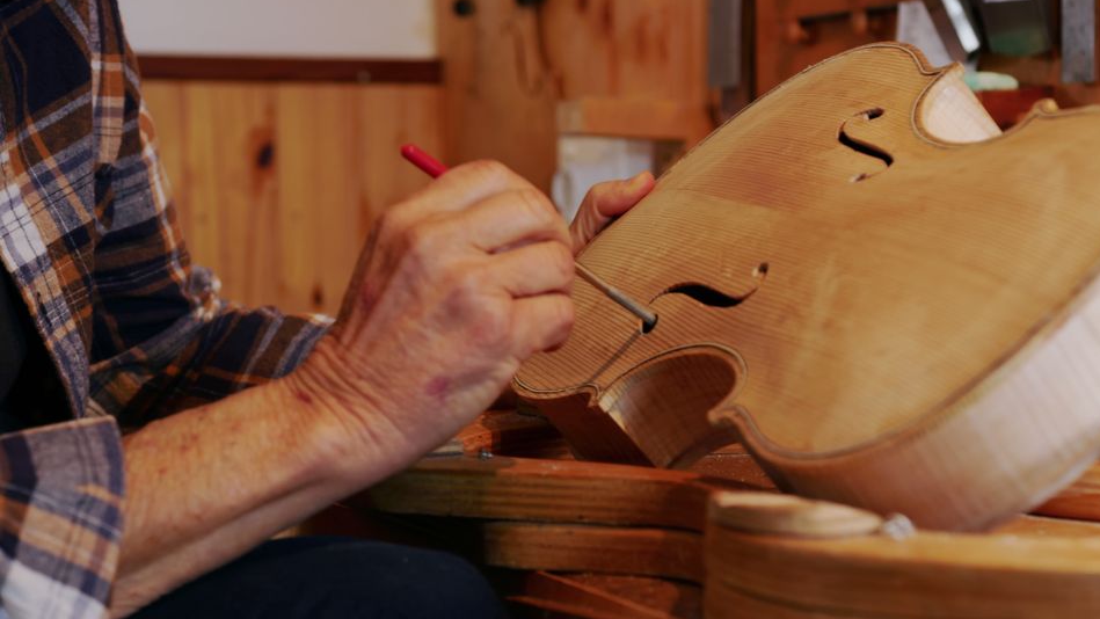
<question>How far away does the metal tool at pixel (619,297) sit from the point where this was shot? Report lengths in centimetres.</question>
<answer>The camera is 103.1 centimetres from the metal tool at pixel (619,297).</answer>
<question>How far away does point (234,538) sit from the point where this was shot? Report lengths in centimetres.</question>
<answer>The camera is 93.9 centimetres from point (234,538).</answer>
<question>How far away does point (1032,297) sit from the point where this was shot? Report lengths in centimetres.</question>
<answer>The camera is 82.1 centimetres from point (1032,297).</answer>
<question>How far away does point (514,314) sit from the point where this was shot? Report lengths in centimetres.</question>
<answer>The camera is 93.0 centimetres from point (514,314).</answer>
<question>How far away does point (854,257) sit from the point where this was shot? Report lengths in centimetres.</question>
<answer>The camera is 90.0 centimetres from point (854,257).</answer>
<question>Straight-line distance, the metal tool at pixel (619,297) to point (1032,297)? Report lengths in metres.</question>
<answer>Just about 0.266 metres.</answer>
